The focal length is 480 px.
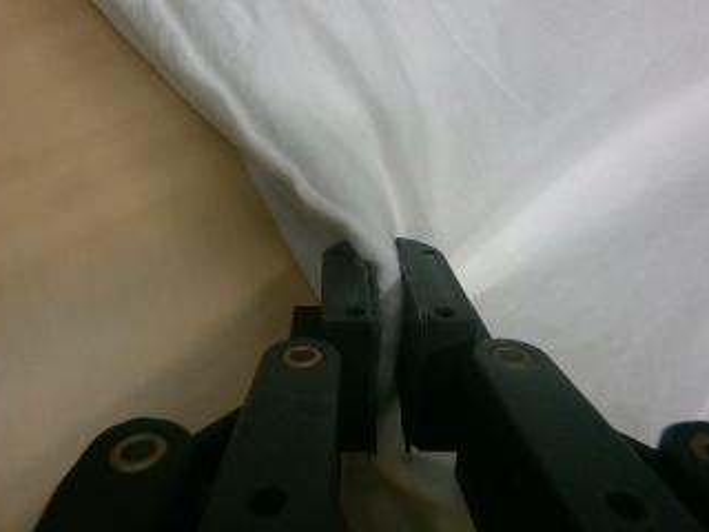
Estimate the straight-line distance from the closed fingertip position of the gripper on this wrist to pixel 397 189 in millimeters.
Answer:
27

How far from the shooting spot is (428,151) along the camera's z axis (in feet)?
0.418

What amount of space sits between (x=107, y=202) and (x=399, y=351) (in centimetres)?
8.1

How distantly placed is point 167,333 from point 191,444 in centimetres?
5.3

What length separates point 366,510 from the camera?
0.087 m

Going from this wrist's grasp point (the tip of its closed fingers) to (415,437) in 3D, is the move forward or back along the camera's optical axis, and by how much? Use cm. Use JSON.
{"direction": "back", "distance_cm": 3.3}

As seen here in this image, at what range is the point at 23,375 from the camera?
0.322ft

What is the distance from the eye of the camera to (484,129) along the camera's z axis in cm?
13.9

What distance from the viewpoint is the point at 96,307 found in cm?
10.6

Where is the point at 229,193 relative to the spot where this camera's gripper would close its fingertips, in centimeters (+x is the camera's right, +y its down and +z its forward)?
(-3.6, -2.6, 0.6)

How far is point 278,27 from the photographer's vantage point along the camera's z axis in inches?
5.01

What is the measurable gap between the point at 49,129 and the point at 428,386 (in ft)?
0.376

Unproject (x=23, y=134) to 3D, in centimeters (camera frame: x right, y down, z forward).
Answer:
(-8.5, -3.4, 11.9)

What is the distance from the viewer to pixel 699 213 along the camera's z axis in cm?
14.7

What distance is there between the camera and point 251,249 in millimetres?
118

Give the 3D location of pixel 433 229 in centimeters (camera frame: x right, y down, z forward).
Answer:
(1.9, -0.9, 11.7)

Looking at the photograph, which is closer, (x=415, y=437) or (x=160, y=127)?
(x=415, y=437)

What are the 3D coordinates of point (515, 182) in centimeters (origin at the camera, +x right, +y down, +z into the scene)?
(4.4, -2.3, 13.3)

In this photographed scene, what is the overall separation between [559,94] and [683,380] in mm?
93

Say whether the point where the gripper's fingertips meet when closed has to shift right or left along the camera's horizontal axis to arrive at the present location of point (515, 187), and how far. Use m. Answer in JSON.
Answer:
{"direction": "right", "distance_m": 0.039}

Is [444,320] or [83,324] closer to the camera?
[444,320]

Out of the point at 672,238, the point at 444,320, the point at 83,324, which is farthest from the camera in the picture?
the point at 672,238

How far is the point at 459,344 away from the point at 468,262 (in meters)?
0.044

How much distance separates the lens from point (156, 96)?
12.5 cm

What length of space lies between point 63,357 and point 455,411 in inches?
3.25

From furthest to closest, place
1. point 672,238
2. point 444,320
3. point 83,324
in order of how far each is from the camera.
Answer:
point 672,238, point 83,324, point 444,320

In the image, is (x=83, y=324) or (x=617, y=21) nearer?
(x=83, y=324)
